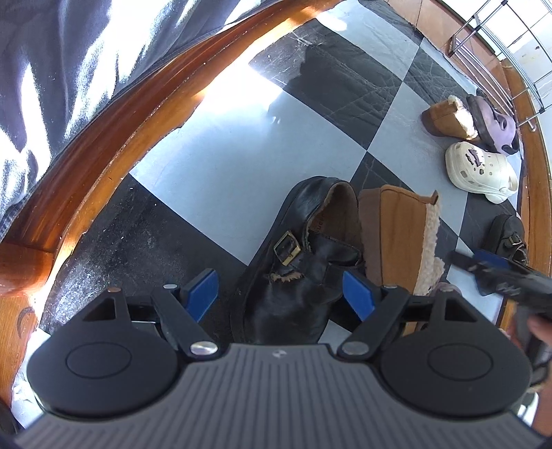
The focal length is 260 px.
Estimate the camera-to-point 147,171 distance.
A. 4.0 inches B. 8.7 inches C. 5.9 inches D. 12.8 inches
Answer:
D
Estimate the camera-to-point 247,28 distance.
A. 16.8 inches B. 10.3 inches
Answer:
A
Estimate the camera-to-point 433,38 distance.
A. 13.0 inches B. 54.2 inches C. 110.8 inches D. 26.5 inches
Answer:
D
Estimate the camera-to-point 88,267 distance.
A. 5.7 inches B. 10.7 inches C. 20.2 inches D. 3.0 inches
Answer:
B
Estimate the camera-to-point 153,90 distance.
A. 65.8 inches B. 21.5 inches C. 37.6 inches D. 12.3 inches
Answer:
D
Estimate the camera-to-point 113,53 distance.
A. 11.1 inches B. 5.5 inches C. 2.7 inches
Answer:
B
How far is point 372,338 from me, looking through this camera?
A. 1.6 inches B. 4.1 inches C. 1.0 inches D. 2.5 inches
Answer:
D
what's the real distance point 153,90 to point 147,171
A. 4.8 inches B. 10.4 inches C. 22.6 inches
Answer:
A
